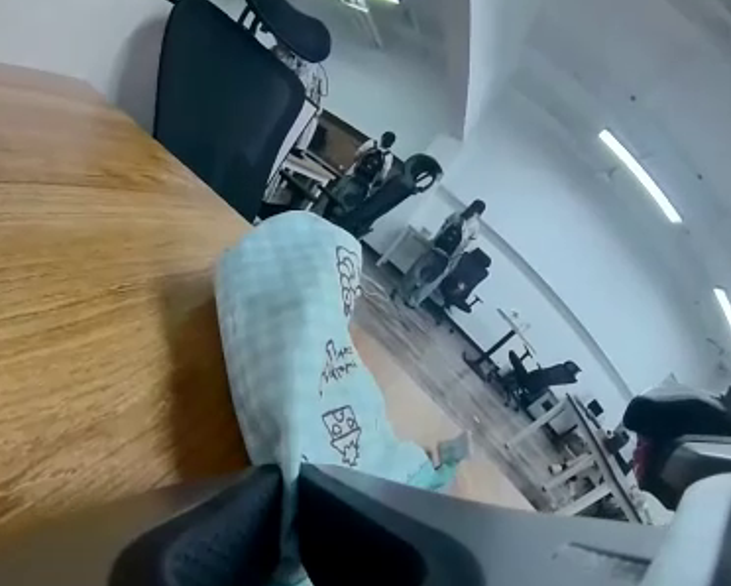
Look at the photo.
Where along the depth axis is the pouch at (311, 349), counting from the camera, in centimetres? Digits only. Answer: 12.2
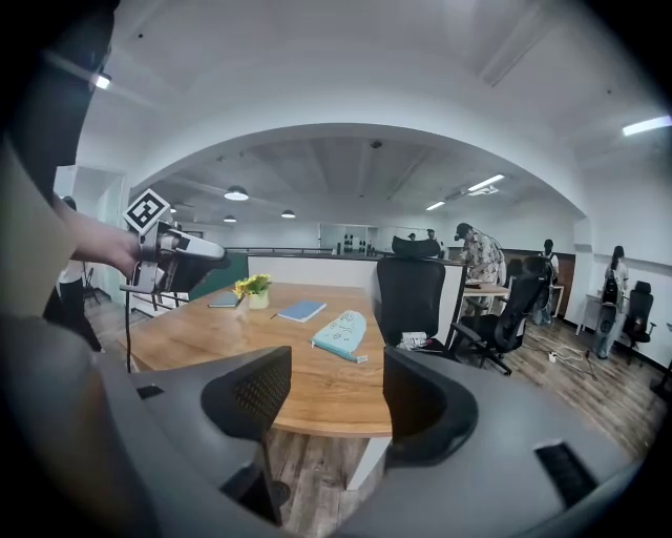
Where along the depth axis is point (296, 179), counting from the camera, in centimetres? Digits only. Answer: 424.9
